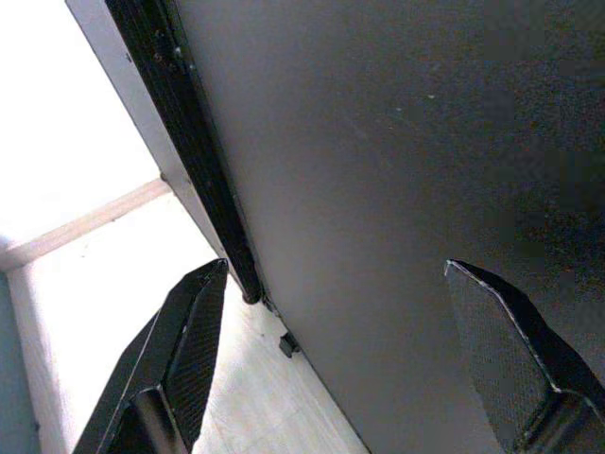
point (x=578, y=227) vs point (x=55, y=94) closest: Point (x=578, y=227)
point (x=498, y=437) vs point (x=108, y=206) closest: Point (x=498, y=437)
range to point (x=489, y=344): 9 cm
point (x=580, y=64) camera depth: 9 cm
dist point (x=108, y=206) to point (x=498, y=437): 110 cm
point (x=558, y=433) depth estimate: 7 cm
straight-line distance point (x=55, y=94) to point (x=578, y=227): 97 cm
